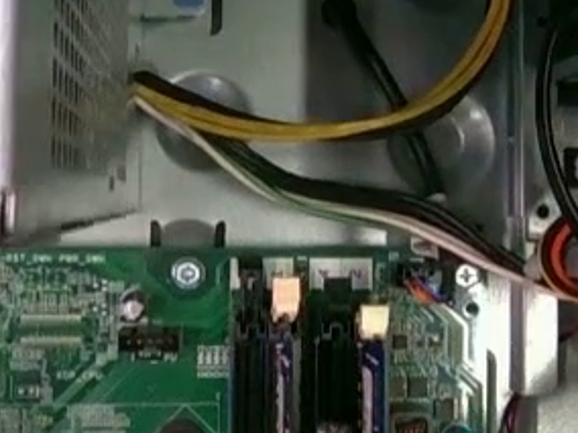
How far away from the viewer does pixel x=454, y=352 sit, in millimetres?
Around 216 millimetres.

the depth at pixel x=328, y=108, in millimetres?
Around 222 millimetres.

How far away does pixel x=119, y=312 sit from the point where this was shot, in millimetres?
Around 205 millimetres.

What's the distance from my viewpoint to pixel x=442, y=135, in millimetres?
Around 225 millimetres.

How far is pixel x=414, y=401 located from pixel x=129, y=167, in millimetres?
Around 96 millimetres.

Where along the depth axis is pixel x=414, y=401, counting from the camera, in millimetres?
Around 214 millimetres.

